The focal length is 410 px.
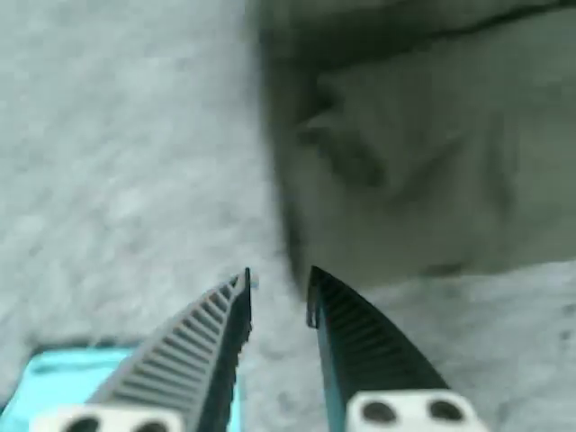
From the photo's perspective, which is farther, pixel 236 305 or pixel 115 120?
pixel 115 120

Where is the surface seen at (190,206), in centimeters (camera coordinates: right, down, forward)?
(-4.5, -0.5, 19.2)

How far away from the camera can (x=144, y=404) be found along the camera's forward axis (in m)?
0.08

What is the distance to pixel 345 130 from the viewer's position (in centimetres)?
18.4

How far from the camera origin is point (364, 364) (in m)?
0.09

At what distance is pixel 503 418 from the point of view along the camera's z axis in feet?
0.75

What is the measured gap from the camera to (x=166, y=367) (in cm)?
8.7

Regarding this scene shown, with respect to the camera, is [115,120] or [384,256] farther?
[384,256]

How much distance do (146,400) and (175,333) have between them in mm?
21

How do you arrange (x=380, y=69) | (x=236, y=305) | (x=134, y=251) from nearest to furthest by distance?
1. (x=236, y=305)
2. (x=380, y=69)
3. (x=134, y=251)

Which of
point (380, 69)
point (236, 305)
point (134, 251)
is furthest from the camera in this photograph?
point (134, 251)

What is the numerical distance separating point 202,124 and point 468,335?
0.17 meters

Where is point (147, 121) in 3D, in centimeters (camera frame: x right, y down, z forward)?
(-6.2, -4.3, 18.0)

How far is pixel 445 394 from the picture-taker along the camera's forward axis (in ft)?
0.25

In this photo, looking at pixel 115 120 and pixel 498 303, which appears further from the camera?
pixel 498 303

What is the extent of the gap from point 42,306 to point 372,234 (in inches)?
6.69

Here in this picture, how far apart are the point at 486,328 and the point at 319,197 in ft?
0.37

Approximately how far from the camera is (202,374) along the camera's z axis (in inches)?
3.33

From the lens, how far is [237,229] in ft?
0.64

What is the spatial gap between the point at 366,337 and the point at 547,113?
0.15 m

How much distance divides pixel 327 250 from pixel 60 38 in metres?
0.15

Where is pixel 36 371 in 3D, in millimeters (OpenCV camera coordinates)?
(-131, 80, 213)

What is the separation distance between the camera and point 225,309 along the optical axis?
0.11 meters
